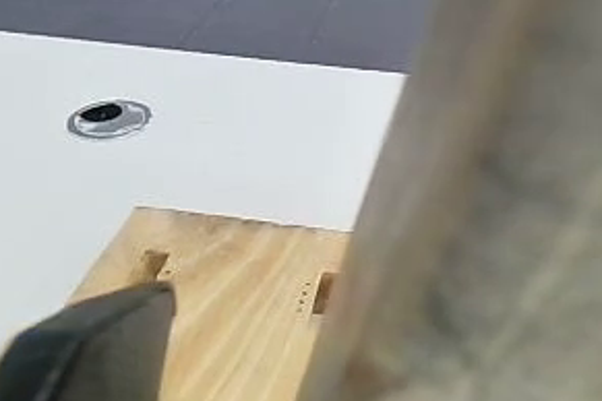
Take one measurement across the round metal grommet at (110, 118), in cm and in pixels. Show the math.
Actual size: about 4.9 cm
Edges: (66, 123), (149, 114)
Size in pixels = sqrt((149 - 66)^2 + (123 - 114)^2) = 83 px
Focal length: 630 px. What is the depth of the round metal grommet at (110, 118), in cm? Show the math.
Distance = focal length * actual size / size in pixels = 630 * 4.9 / 83 = 37.2 cm
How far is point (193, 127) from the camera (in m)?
0.379
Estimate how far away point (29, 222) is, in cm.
31.5
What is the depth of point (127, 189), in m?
0.335
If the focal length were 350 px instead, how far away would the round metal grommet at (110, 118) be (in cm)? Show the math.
Distance = focal length * actual size / size in pixels = 350 * 4.9 / 83 = 20.7 cm
